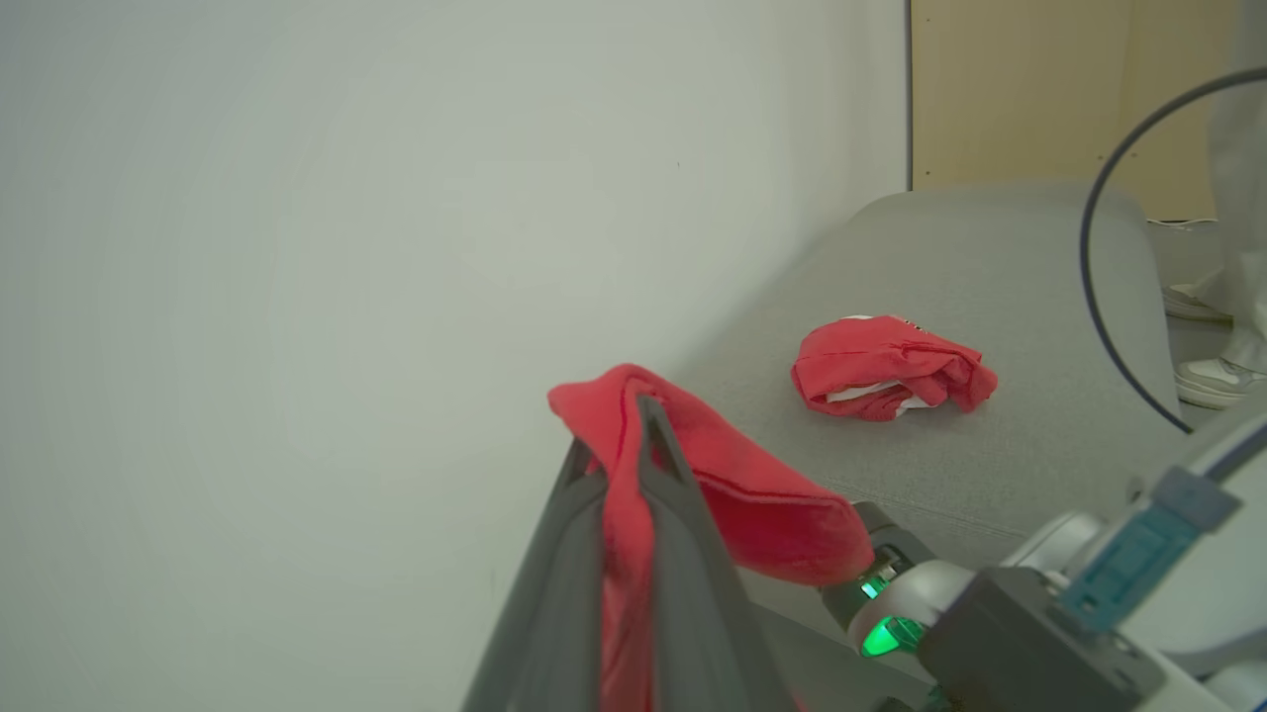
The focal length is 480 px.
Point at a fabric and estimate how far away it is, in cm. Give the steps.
Location: (859, 352)
Endpoints: (894, 316), (894, 418)
Span in the image = 418 - 316 = 102 px
Actual span ≈ 10.0 cm
Depth = focal length × actual span / span in the image = 480 × 10.0 / 102 = 47.1 cm
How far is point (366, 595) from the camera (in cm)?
50.5
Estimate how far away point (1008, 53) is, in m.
1.37
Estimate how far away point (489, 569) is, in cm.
62.0
